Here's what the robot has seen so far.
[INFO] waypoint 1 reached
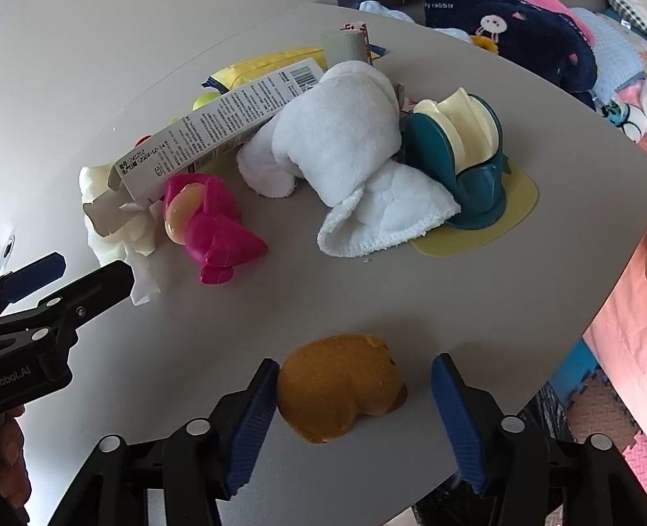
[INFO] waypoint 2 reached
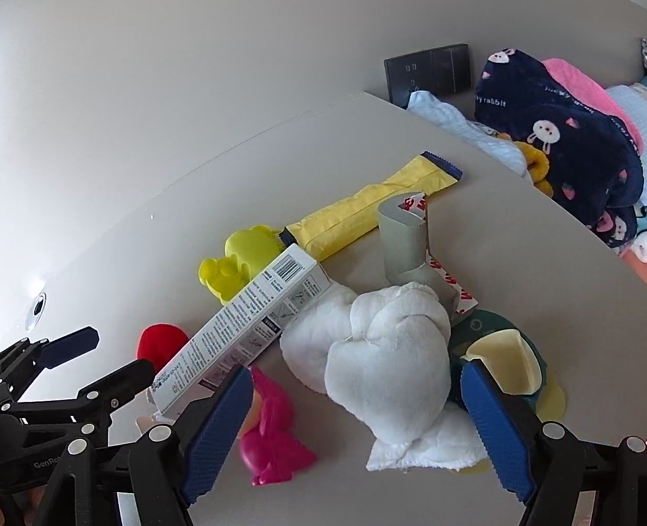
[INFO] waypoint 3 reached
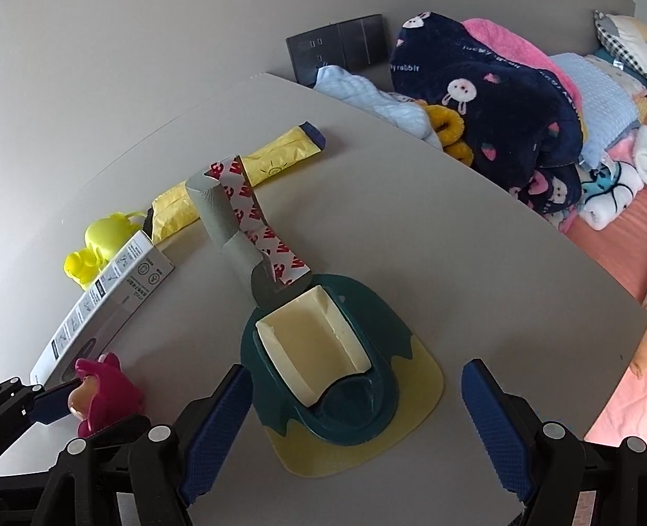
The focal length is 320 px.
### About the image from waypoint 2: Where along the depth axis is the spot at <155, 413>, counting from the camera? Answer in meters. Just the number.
0.177

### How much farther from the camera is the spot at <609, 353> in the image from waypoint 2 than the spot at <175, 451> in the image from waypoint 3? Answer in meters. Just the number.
0.067

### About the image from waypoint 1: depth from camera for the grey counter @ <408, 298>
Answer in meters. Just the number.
0.135

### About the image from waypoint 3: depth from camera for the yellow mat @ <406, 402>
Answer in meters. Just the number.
0.123

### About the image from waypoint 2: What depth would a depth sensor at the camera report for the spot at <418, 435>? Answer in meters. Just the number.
0.117

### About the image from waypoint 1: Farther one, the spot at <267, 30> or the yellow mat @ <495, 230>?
spot at <267, 30>

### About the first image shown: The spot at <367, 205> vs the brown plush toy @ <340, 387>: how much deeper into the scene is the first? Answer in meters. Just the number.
0.031

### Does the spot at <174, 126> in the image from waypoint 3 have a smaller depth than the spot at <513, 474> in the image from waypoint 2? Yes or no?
no

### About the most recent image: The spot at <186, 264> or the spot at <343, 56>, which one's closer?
spot at <186, 264>

